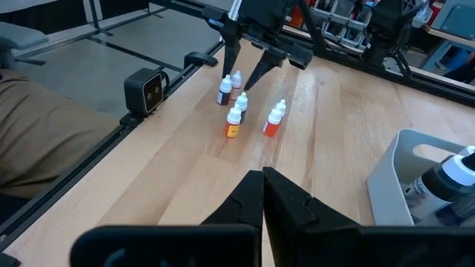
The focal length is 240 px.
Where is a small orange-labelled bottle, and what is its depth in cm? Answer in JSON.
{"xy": [233, 122], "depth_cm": 31.0}
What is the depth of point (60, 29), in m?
1.984
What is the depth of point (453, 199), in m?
0.231
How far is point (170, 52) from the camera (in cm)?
222.5
